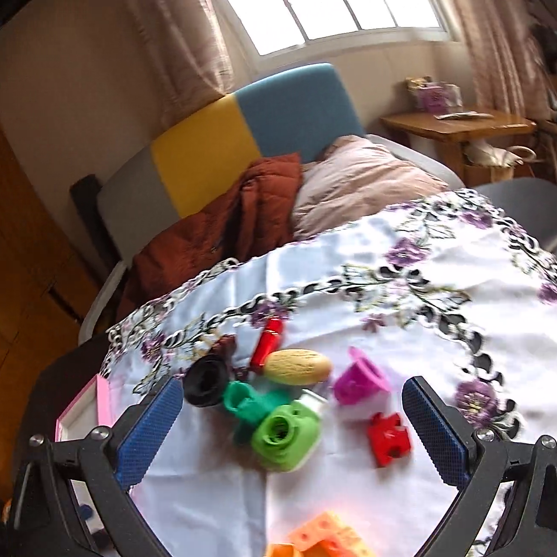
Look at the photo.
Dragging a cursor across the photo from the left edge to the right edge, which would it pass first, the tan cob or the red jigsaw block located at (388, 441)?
The tan cob
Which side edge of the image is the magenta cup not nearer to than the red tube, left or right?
Left
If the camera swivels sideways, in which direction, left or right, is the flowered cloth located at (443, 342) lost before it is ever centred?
Left
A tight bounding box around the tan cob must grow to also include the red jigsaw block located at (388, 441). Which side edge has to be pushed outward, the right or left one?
Right
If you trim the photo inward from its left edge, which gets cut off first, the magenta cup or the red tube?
The red tube
